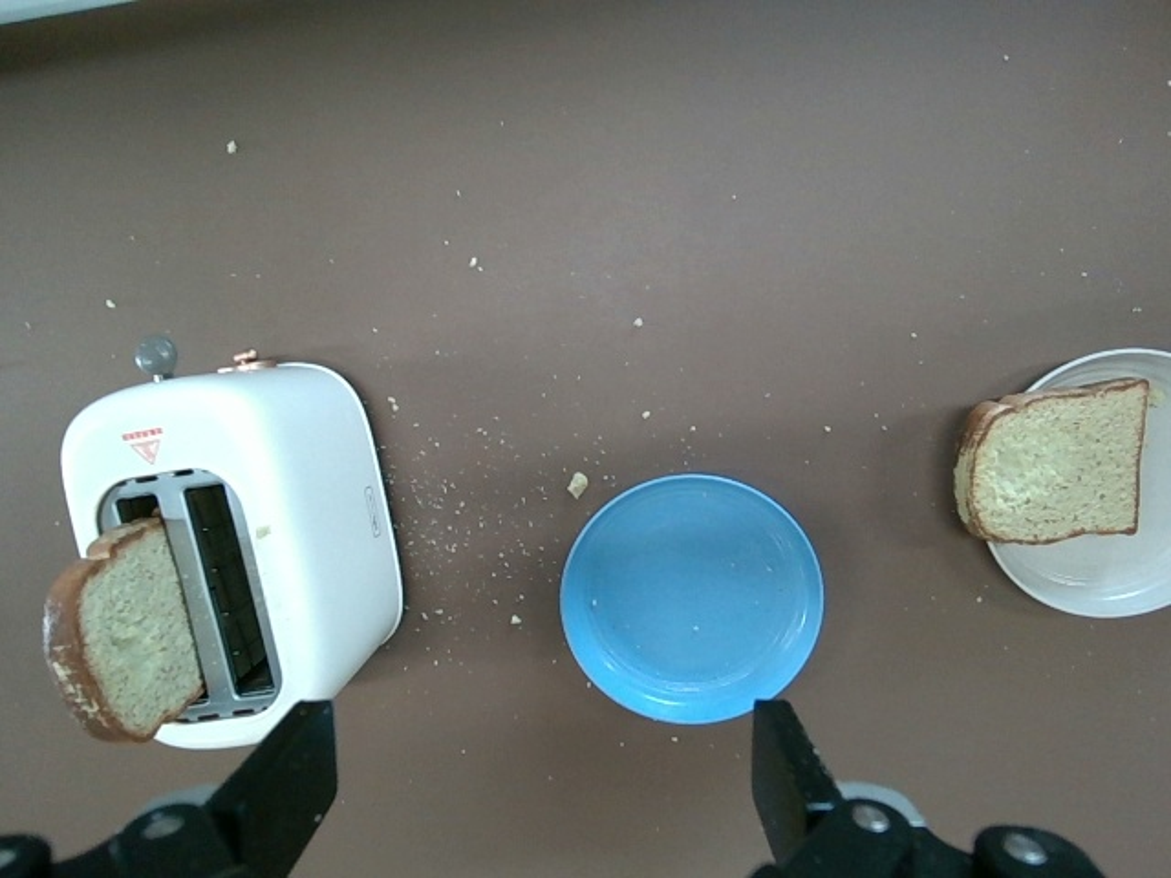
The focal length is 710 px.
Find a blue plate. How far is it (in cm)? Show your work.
Location: (692, 599)
Edges: (560, 599), (822, 599)
Apparent size = 822 − 560 = 262 px
Physical size ≈ 19.7 cm
Depth = focal length × physical size / apparent size = 710 × 19.7 / 262 = 53.4 cm
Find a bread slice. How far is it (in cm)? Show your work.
Location: (119, 641)
Edges: (95, 542), (141, 739)
Apparent size = √((141 − 95)² + (739 − 542)²) = 202 px
Physical size ≈ 10.5 cm
Depth = focal length × physical size / apparent size = 710 × 10.5 / 202 = 36.9 cm
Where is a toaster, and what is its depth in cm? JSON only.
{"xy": [253, 458], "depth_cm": 39.4}
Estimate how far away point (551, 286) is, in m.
0.53
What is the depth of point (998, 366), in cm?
52.0
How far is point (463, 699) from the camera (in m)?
0.58
